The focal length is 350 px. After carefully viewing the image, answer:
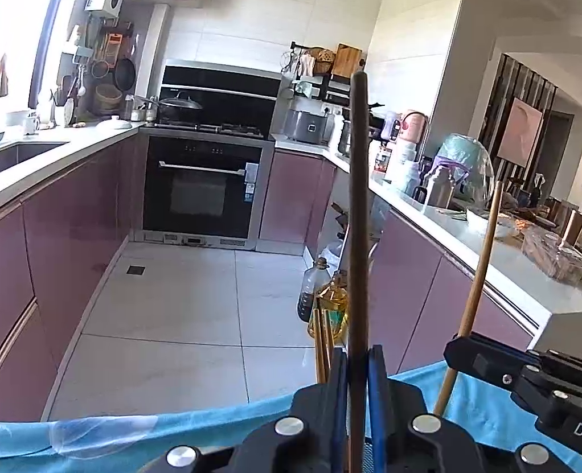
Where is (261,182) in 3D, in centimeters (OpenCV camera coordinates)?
(-20.0, -35.6, 232.7)

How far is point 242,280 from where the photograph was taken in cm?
212.3

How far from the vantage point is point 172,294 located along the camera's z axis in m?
1.846

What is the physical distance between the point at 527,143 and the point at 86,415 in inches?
171.80

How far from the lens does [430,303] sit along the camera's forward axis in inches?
39.72

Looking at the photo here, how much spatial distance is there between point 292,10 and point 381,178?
1.743 m

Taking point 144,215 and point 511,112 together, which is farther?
point 511,112

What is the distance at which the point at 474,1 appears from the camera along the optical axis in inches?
54.46

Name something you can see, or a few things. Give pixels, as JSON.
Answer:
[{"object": "blue flowered cloth", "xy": [10, 469]}, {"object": "dark chopstick", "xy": [359, 219]}]

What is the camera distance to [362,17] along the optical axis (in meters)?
2.470

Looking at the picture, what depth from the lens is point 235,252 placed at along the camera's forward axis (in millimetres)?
2472

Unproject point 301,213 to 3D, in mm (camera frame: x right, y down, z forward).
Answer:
(73, -161, 2478)

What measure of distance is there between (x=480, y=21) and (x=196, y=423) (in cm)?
207.4

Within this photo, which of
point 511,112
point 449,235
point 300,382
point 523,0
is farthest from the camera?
point 511,112

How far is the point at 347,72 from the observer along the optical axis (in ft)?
8.552

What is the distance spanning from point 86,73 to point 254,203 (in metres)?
1.570

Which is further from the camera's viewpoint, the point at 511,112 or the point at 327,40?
the point at 511,112

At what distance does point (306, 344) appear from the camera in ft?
5.445
